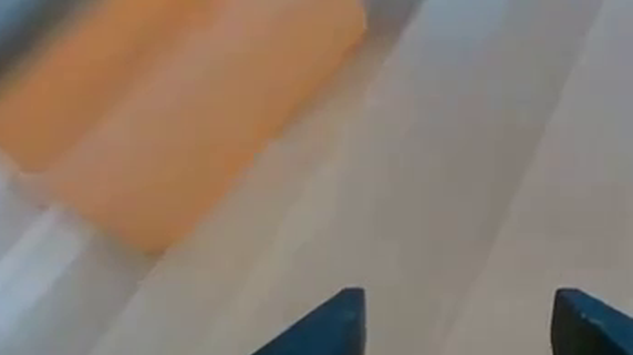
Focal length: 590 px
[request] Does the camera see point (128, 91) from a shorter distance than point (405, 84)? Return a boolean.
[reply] False
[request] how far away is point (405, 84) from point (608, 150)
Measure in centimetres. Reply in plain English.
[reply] distance from point (608, 150) to point (405, 84) is roughly 10.5 centimeters
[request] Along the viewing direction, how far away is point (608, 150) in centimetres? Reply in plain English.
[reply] Point (608, 150) lies at roughly 21.9 centimeters from the camera.
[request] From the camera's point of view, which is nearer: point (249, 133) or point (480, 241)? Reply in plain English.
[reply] Of point (249, 133) and point (480, 241), the one in front from the camera's view is point (480, 241).
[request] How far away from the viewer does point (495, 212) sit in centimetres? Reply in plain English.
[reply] The camera sees point (495, 212) at a depth of 22.2 centimeters.
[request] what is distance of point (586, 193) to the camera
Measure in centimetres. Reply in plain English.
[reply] The distance between the lens and point (586, 193) is 21.1 centimeters.
